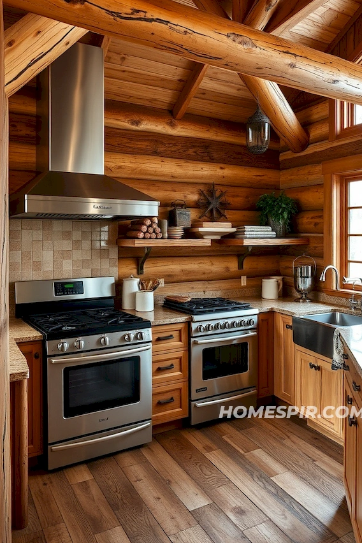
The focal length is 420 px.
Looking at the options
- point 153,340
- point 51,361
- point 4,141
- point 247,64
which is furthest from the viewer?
point 153,340

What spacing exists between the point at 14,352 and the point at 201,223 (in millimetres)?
2042

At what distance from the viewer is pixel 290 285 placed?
4.50 m

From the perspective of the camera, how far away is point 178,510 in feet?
8.00

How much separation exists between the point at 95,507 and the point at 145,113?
3.09m

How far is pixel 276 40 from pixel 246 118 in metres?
2.13

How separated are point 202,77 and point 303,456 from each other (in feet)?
10.2

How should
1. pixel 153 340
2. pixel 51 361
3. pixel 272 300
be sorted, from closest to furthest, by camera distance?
pixel 51 361
pixel 153 340
pixel 272 300

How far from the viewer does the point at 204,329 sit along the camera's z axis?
11.2ft

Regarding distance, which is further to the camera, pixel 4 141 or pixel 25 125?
pixel 25 125

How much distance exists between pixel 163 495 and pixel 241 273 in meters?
2.42

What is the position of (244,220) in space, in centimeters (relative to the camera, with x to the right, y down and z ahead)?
(66, -53, 442)

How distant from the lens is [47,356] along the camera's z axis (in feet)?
9.03

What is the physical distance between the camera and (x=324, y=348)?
3155mm

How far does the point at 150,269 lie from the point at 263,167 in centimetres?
168

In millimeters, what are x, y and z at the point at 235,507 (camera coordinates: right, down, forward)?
(313, 1358, 2454)

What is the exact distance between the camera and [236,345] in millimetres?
3663

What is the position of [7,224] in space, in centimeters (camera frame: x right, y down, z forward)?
(-74, -20, 181)

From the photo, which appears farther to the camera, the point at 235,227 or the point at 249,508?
the point at 235,227

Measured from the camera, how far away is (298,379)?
138 inches

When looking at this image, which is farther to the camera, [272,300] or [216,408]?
[272,300]

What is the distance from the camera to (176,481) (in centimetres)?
273

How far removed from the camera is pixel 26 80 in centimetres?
246
